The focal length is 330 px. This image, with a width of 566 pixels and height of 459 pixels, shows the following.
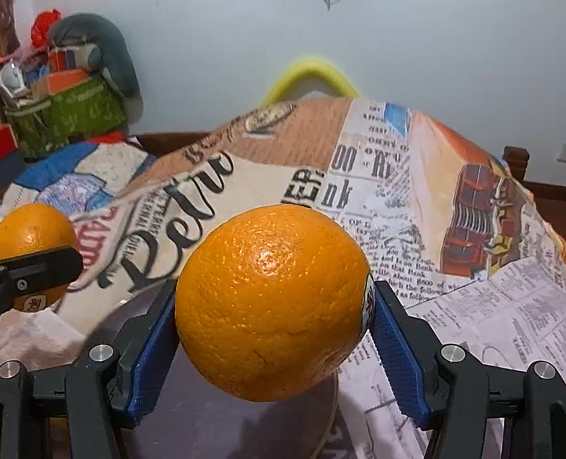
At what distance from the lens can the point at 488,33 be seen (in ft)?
3.203

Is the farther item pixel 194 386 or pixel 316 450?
pixel 194 386

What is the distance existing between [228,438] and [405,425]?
114 millimetres

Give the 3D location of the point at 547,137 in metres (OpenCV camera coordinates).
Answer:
(1.224, -0.395, 1.149)

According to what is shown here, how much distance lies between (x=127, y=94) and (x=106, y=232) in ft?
4.616

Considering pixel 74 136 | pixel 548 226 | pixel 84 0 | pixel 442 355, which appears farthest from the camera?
pixel 84 0

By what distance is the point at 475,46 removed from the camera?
3.388 ft

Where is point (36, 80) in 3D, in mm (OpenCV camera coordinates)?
(-1196, -701, 1184)

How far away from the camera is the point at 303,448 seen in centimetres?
16.7

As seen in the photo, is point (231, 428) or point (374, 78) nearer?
point (231, 428)

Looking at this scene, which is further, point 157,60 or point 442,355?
point 157,60

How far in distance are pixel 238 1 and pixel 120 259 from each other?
1.271 m

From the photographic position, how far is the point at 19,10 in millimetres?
1225

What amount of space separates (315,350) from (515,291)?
28.3 cm

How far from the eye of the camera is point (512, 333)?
22.8 centimetres

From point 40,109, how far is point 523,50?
6.969 ft

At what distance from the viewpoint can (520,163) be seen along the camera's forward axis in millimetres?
663

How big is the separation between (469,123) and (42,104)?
1.905m

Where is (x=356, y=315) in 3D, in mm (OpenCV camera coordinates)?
(22, 25, 95)

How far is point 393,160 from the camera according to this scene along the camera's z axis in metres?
0.468

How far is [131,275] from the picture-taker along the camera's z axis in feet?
1.006

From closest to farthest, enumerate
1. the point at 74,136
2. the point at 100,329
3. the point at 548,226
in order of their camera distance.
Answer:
the point at 100,329, the point at 548,226, the point at 74,136

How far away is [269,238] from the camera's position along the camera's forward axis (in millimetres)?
92
